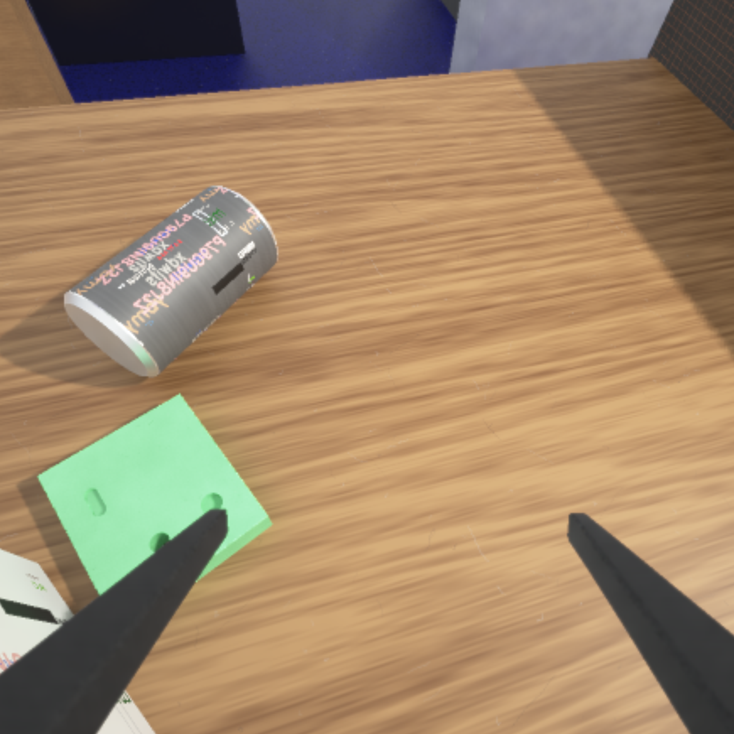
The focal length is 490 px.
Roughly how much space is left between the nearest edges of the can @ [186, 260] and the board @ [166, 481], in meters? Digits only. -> 0.018
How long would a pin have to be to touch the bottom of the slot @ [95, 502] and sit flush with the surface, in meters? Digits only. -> 0.003
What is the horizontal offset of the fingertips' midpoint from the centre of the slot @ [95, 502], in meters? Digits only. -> 0.155
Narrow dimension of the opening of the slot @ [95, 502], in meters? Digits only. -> 0.007
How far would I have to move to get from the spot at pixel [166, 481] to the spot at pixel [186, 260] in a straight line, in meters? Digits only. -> 0.128
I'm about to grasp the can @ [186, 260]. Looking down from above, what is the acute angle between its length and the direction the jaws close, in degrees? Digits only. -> 60
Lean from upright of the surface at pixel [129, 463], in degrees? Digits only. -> 90
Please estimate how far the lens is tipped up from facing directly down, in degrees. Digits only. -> 33
